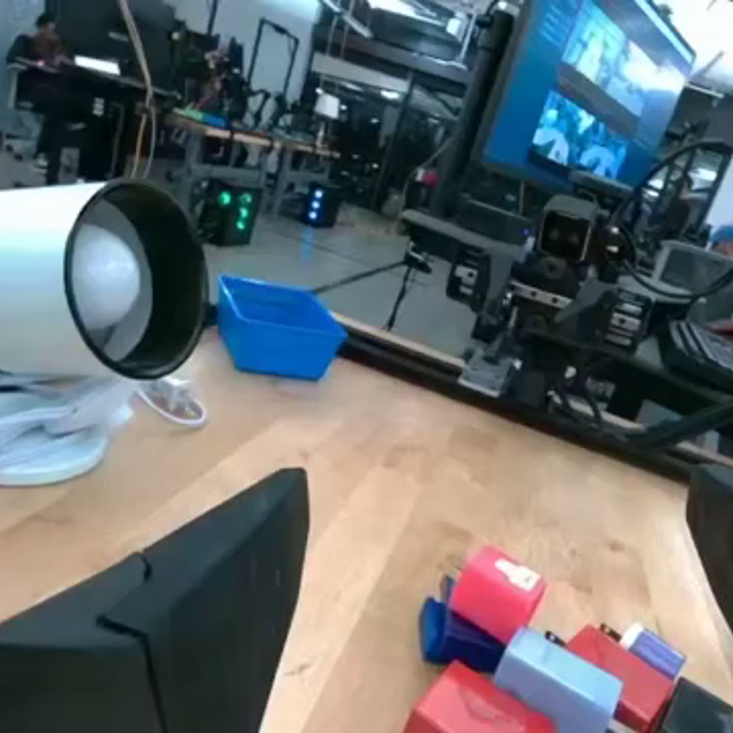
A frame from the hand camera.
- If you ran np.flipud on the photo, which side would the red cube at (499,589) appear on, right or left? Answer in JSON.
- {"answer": "right"}
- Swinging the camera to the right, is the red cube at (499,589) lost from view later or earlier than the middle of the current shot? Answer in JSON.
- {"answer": "later"}
